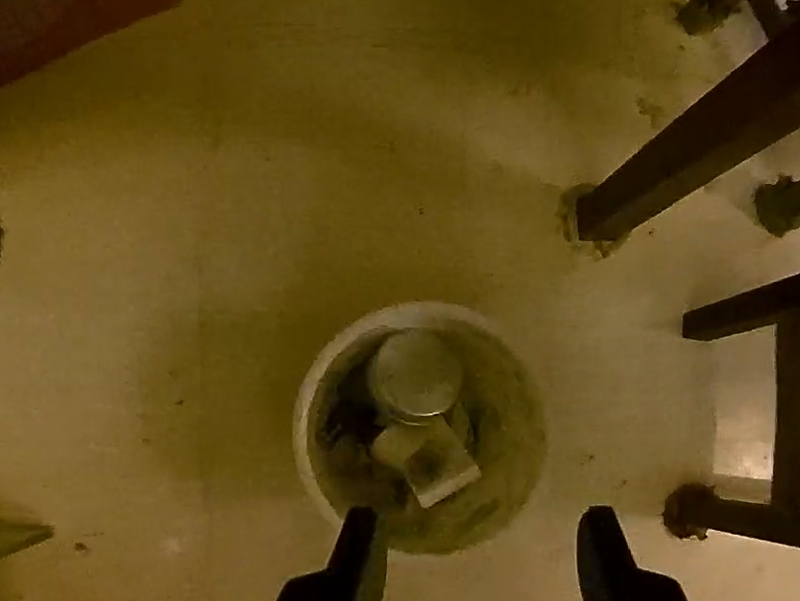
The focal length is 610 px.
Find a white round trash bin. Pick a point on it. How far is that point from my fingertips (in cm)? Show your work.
Where the fingertips would meet: pixel (482, 531), depth: about 13.1 cm
White round trash bin: pixel (463, 528), depth: about 43.0 cm
Ahead = object depth - fingertip depth = 43.0 - 13.1 = 29.9 cm
Right of the fingertips: about -1.4 cm
Down from the fingertips: about 7.8 cm
Distance = sqrt(ahead^2 + right^2 + down^2) = sqrt(29.9^2 + (-1.4)^2 + 7.8^2) = 30.9 cm
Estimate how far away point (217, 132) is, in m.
0.507
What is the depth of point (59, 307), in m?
0.457
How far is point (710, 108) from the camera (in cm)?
37.2
